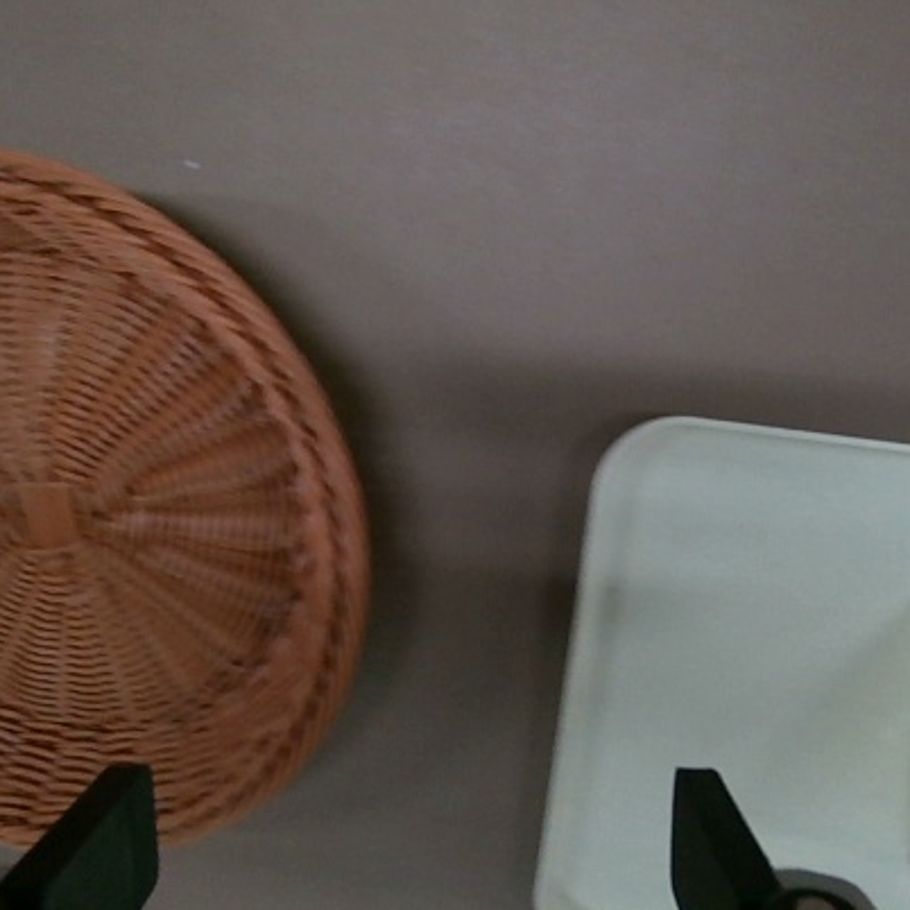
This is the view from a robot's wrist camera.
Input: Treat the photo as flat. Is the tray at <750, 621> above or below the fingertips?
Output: Above
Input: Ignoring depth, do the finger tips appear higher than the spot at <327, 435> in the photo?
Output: No
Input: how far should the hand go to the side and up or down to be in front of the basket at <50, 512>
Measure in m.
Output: Left by 0.178 metres, then up by 0.008 metres
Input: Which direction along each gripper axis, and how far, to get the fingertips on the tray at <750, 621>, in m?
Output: Right by 0.126 metres, then down by 0.036 metres, then forward by 0.207 metres
